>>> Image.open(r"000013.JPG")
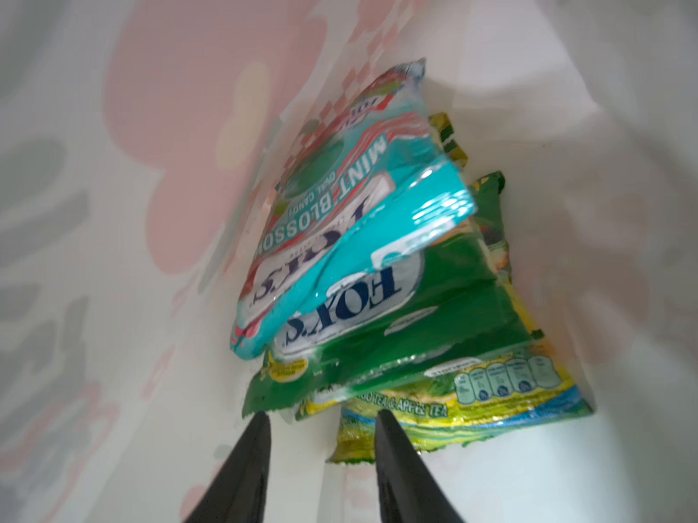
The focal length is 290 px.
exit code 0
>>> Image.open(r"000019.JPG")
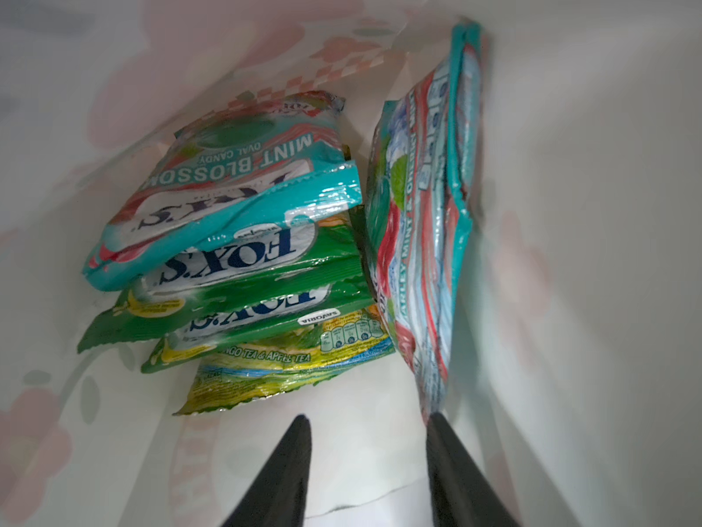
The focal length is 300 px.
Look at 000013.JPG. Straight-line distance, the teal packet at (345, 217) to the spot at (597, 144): 0.16 metres.
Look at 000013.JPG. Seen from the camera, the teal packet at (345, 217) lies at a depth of 0.11 metres.
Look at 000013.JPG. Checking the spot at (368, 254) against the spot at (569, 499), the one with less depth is the spot at (368, 254).
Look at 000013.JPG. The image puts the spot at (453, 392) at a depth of 0.13 metres.
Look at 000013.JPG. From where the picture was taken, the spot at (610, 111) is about 0.17 metres away.
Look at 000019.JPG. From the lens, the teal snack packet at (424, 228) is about 0.11 metres away.
